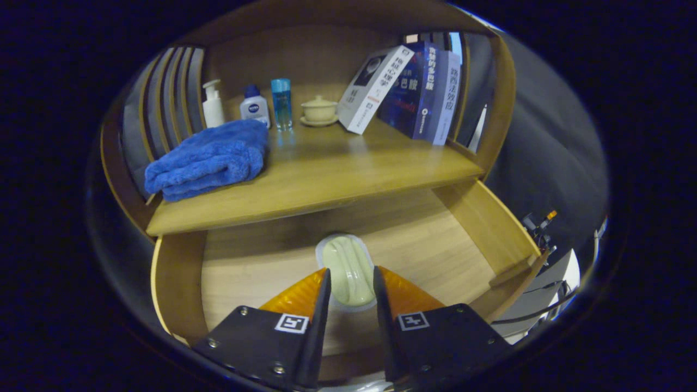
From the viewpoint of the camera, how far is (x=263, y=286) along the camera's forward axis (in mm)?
204

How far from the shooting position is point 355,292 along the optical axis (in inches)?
8.01

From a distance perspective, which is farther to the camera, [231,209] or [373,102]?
[373,102]

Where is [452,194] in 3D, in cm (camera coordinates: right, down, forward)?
(20.0, -2.1, 31.7)

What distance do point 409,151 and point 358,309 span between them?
28.3cm

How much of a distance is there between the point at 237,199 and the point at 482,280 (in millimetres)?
382

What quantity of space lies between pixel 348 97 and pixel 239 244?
1.325 ft

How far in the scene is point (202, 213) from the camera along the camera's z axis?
149mm

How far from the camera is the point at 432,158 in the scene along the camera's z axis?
262mm

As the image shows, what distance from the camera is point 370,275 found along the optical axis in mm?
225

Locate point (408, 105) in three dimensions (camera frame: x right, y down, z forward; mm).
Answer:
(110, -223, 291)

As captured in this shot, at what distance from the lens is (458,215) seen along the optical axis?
1.016ft

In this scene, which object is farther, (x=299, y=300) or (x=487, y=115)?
(x=487, y=115)

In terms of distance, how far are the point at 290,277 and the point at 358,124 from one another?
311 millimetres

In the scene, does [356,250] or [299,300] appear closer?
[299,300]

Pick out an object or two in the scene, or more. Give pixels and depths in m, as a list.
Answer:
- pale green packet (348, 267): 0.227 m
- table (326, 179): 0.200 m
- open drawer (435, 245): 0.273 m
- blue towel (209, 158): 0.147 m

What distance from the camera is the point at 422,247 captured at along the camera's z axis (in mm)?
270

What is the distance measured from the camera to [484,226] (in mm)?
246
